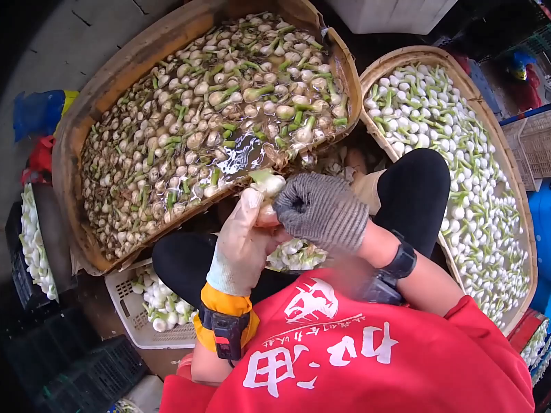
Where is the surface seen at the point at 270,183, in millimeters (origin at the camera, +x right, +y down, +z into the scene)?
(-6, -27, 257)

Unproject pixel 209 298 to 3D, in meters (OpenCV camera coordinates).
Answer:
(-0.088, 0.116, 0.248)

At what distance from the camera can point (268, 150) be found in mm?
584

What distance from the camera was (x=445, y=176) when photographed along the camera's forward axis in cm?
33.6

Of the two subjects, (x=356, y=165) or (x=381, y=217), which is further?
(x=356, y=165)

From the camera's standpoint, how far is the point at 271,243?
0.302 m

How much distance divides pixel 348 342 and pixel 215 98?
27.05 inches

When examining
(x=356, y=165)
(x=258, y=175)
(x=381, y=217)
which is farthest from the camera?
(x=356, y=165)

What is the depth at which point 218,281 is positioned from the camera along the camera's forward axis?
0.244 m

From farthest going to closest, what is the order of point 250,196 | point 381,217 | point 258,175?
1. point 381,217
2. point 258,175
3. point 250,196

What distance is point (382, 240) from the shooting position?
0.228 m

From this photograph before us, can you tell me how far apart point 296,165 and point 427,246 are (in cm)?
36.0

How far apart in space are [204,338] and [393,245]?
0.938 feet

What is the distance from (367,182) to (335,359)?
546mm

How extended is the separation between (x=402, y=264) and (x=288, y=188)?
6.56 inches

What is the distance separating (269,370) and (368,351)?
0.340 feet

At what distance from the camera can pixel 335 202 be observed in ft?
0.707

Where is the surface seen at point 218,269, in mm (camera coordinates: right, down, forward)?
(-70, 74, 242)

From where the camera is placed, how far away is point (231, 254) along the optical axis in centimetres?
23.4

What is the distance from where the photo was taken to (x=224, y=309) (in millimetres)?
249

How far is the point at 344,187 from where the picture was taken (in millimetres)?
224

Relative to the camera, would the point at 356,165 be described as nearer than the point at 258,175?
No
